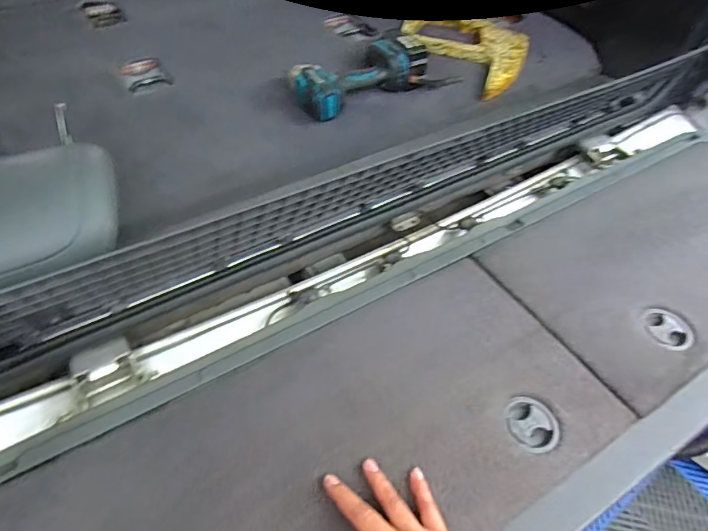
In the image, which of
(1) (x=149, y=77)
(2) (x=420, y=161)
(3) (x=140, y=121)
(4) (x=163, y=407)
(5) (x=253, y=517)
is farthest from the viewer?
(1) (x=149, y=77)

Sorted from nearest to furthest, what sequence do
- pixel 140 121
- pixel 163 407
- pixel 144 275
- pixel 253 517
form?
pixel 253 517
pixel 163 407
pixel 144 275
pixel 140 121

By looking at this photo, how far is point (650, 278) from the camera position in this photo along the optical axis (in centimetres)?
63.1

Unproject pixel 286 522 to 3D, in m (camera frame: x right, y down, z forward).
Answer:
(-0.061, 0.230, 0.405)

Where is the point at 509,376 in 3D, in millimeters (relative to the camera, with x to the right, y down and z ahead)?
(167, 120, 504)

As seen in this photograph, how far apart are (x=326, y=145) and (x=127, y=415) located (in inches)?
19.52

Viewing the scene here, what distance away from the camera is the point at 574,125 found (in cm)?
84.5

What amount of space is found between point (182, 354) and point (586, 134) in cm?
83.0

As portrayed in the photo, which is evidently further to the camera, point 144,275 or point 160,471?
point 144,275

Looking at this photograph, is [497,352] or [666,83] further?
[666,83]

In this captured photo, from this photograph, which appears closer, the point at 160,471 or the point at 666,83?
the point at 160,471

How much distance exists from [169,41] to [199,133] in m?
0.328

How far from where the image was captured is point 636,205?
0.712m

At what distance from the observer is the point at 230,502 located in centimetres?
41.0

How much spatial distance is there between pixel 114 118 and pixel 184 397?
1.792ft

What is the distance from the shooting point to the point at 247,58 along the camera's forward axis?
89.0 centimetres

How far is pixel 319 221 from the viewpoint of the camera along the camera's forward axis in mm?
635

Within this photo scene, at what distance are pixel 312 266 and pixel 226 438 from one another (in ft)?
1.157

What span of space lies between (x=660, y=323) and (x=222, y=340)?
553mm

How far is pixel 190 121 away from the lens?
2.568 feet

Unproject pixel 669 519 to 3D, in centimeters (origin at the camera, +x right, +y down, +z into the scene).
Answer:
(98.0, 79.2, 148.9)

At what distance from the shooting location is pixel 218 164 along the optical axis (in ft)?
2.333

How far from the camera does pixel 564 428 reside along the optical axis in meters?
0.477
